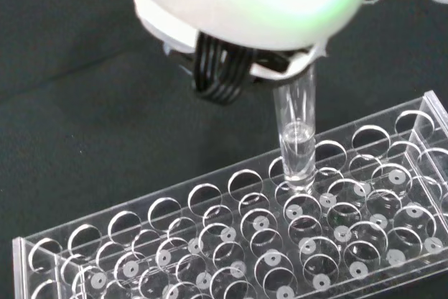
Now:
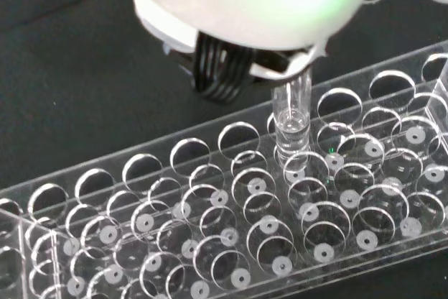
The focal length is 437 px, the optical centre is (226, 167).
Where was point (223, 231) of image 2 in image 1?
[233, 264]
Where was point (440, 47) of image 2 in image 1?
[411, 105]
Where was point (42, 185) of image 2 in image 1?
[79, 225]
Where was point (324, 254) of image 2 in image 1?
[321, 283]
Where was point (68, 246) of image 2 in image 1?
[95, 280]
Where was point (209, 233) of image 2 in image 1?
[221, 265]
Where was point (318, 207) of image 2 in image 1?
[314, 241]
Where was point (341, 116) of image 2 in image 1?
[331, 161]
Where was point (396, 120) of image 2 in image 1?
[378, 164]
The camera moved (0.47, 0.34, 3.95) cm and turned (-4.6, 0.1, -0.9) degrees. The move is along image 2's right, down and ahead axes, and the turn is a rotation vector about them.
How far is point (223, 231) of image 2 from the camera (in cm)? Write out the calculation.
In image 1: (233, 264)
Lens distortion: small
Without the rotation = (233, 264) rotated by (4.6, -0.1, 0.9) degrees = (231, 228)
Parallax in x = 231 - 223 = 8 px, too small to triangulate
Depth by eye ≈ 25.4 cm
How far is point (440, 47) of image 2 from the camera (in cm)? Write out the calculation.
In image 1: (411, 105)
Lens distortion: small
Without the rotation = (411, 105) rotated by (4.6, -0.1, 0.9) degrees = (414, 72)
Parallax in x = 414 - 440 = -26 px
Pixels from centre = 414 - 226 = 188 px
Depth = (focal length * move right - pixels from centre * move ahead) / parallax = (437 * 0.47 - 188 * 3.95) / (-26) = (205.39 - 742.6) / (-26) = -537.21 / (-26) = 20.7 cm
